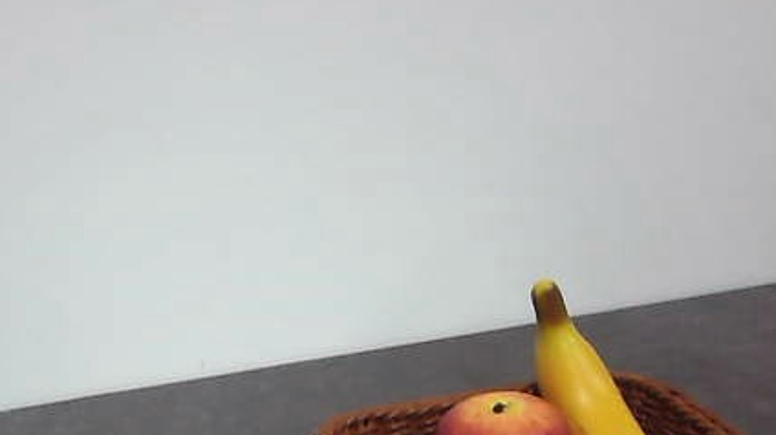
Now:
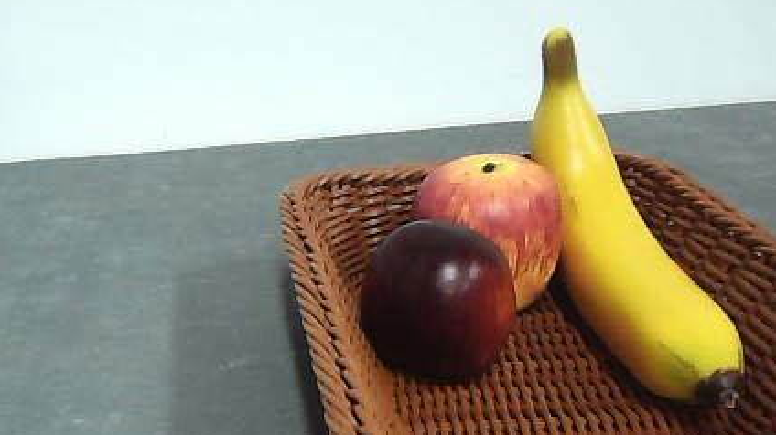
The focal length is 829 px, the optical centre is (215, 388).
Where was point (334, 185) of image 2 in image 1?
[360, 424]
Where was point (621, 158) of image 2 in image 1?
[623, 380]
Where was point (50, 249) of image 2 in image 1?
out of view
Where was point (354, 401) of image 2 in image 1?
out of view
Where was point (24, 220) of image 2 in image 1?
out of view
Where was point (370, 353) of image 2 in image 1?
out of view
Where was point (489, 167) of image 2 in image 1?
[499, 407]
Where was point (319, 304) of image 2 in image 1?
out of view
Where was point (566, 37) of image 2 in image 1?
[551, 286]
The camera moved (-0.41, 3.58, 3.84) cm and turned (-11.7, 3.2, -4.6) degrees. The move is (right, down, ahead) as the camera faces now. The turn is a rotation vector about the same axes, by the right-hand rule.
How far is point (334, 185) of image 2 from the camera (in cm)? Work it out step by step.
In image 1: (360, 424)
Lens distortion: small
Corrected for the turn = (360, 424) rotated by (11.7, -3.2, 4.6) degrees = (317, 264)
Shift in y = 264 - 185 = 79 px
Pixels from centre = 264 - 388 = -124 px
Depth = (focal length * move down - pixels from centre * move ahead) / shift = (829 * 3.58 - (-124) * 3.84) / 79 = (2967.82 - (-476.16)) / 79 = 3443.98 / 79 = 43.6 cm
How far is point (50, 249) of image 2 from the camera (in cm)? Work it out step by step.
In image 1: out of view, so can't triangulate
Depth ~ 53.9 cm
